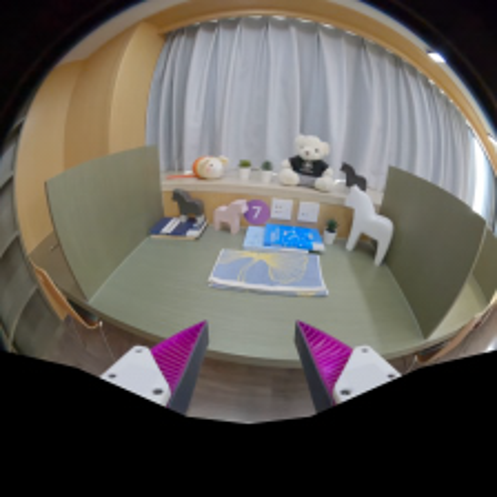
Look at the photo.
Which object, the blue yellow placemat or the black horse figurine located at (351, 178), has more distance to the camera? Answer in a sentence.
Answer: As for the blue yellow placemat and the black horse figurine located at (351, 178), the farther away is the black horse figurine.
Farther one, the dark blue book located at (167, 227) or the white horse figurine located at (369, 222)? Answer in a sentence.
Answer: Measured from the camera, the farther of the dark blue book located at (167, 227) and the white horse figurine located at (369, 222) is the dark blue book.
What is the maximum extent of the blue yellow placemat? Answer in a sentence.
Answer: The estimate for the length of the blue yellow placemat is 0.342 metres.
